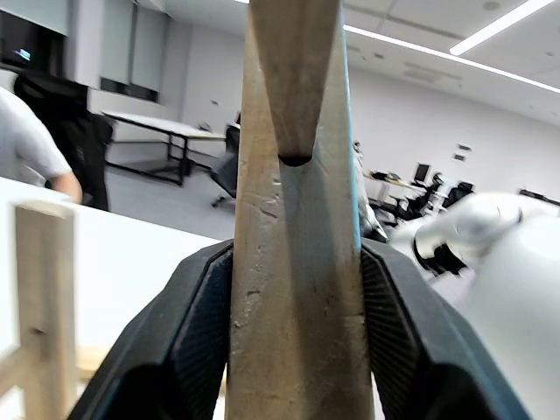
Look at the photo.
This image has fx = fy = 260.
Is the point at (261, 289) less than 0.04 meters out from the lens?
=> No
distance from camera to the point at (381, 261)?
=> 0.074 meters
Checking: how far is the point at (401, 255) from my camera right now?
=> 0.076 meters
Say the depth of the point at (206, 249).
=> 0.085 meters
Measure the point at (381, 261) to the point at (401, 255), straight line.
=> 0.007 meters
